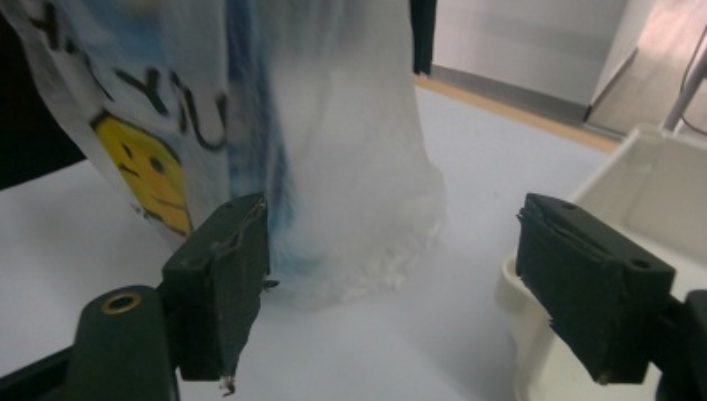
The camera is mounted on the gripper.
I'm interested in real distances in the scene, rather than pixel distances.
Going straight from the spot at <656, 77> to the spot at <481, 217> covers 2.124 m.
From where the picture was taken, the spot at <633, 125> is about 1.544 m away.
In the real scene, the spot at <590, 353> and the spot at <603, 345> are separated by 0.004 m, point to point.
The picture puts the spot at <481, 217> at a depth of 0.331 m.
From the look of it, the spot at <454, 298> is 0.272 m from the camera.
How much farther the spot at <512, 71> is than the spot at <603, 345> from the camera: 1.620 m.
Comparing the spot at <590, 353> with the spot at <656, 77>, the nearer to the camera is the spot at <590, 353>.
